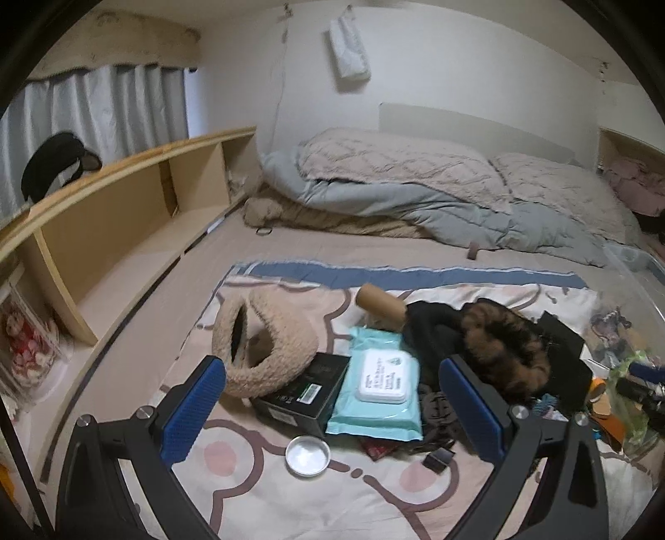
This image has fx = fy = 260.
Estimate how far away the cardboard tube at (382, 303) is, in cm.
39.0
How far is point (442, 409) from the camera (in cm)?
24.3
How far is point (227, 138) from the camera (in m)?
0.781
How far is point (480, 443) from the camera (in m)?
0.065
